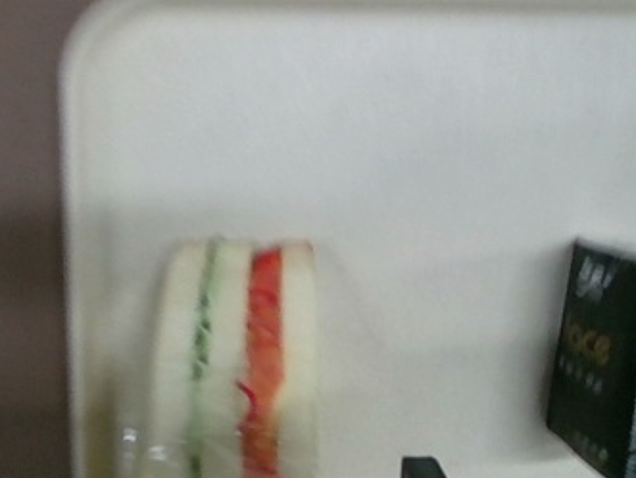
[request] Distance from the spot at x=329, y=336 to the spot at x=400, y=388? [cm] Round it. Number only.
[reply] 3
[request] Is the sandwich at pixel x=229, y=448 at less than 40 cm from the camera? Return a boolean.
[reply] True
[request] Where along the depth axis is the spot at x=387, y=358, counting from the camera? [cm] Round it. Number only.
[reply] 28
